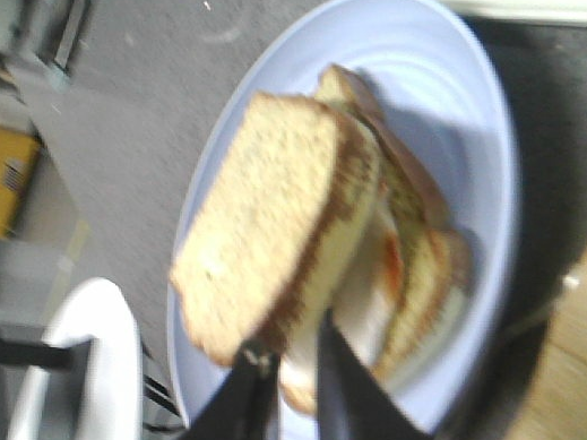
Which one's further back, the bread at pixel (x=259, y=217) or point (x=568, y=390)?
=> The bread at pixel (x=259, y=217).
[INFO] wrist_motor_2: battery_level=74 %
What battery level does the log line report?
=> The log line reports a battery level of 74 %.
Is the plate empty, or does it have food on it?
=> It has food on it.
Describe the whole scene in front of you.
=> A pale bluish oval-looking plate holding slices of bread with a filling sits on a dark grey surface. Your dark gripper fingers reach in from the bottom, and a white object with a black part is at the lower left. There is a brown surface at the lower right, and the left background is blurry.
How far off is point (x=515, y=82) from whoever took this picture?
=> That's 20.1 cm.
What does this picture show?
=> A close view of a sandwich on a pale bluish plate, with dark gripper fingers at the bottom edge.
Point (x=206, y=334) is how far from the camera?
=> Around 21.0 cm.
